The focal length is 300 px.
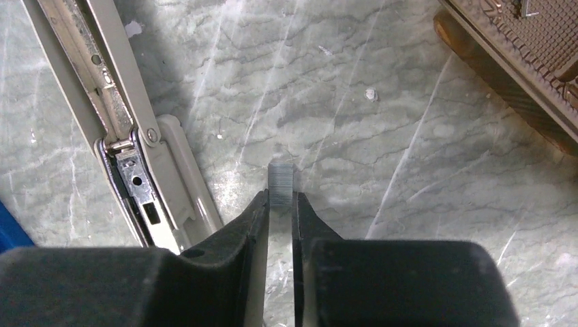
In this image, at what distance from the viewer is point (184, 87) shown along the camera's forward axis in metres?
0.14

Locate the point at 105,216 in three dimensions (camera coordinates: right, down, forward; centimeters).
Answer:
(-10.1, 2.9, 15.6)

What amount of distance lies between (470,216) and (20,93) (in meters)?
0.23

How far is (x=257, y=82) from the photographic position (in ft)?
0.45

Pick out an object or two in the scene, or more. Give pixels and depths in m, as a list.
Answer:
- opened silver stapler [126,143]: 0.119 m
- short silver-grey staple strip [281,180]: 0.151 m

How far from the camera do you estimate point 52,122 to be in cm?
14.2

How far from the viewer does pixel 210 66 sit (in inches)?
5.34

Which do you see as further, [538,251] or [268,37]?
[538,251]

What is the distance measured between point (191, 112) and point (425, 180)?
0.398ft

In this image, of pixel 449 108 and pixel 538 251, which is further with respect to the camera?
pixel 538 251

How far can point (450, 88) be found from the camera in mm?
139

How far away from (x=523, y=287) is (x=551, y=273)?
0.02m

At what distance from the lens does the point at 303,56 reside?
0.442 ft

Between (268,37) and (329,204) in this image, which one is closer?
(268,37)

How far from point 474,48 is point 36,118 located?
0.19 m

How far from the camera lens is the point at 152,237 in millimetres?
130

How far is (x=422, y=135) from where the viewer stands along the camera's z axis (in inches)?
5.69

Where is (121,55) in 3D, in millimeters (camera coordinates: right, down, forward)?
(-69, -43, 117)
